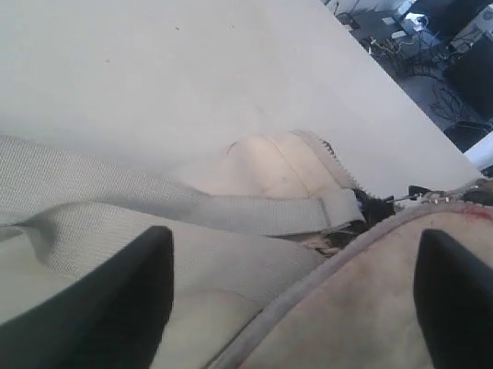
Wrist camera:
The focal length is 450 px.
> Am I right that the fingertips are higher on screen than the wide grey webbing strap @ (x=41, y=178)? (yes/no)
no
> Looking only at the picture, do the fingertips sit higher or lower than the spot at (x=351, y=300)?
higher
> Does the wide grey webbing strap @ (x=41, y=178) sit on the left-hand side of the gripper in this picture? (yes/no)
yes
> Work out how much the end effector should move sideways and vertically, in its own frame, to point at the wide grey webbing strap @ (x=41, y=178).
left by 5.2 in, down by 1.3 in
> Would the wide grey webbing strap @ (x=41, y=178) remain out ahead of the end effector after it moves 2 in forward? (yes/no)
yes
